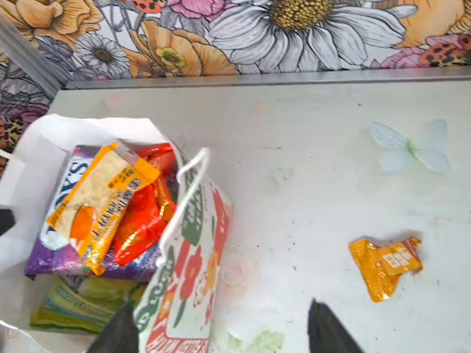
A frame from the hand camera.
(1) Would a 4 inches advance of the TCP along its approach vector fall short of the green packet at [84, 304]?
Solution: yes
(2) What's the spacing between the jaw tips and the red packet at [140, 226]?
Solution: 8.2 inches away.
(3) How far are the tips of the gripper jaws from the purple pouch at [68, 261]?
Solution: Roughly 10.0 inches.
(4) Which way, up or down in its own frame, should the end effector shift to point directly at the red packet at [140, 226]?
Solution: In gripper coordinates, pointing straight at the red packet at [140, 226] requires the gripper to move down.
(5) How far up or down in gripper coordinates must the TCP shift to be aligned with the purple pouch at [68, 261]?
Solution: The TCP, moving up or down in the tool frame to center on the purple pouch at [68, 261], needs to go 5.6 inches down.
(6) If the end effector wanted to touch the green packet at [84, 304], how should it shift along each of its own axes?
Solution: Move the gripper 5.1 inches left, 7.3 inches down and 6.0 inches forward.
